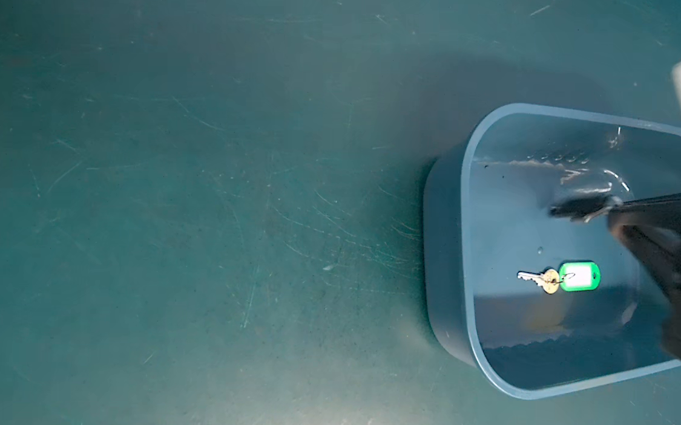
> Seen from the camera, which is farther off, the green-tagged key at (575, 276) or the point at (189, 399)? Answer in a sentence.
It's the green-tagged key at (575, 276).
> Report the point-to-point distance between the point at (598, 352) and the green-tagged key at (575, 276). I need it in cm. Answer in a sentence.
They're about 5.7 cm apart.
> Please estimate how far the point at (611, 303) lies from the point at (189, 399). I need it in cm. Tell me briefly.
roughly 33.6 cm
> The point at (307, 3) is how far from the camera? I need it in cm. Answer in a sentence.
I'd say 26.4 cm.
